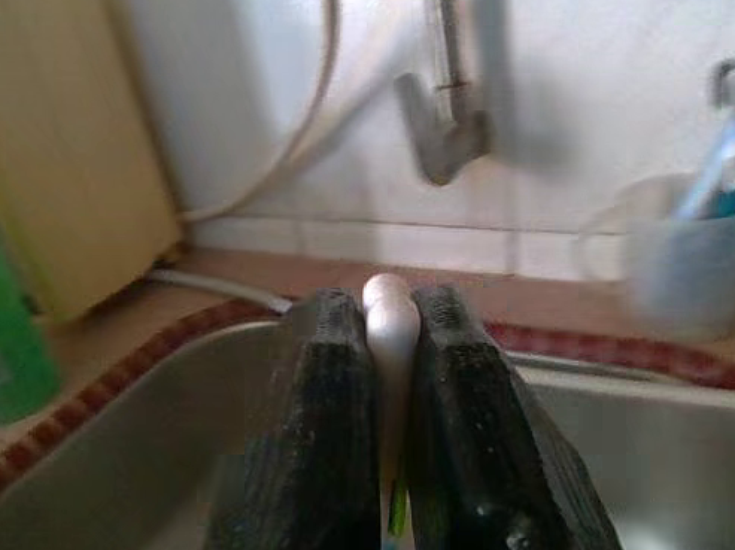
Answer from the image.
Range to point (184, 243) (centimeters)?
Around 58.0cm.
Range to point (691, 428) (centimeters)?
Around 32.4cm.
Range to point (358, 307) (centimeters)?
Around 9.2cm.
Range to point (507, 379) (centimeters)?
Around 7.1cm.
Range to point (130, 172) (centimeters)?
Around 49.7cm.
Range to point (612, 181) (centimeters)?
Around 38.5cm.
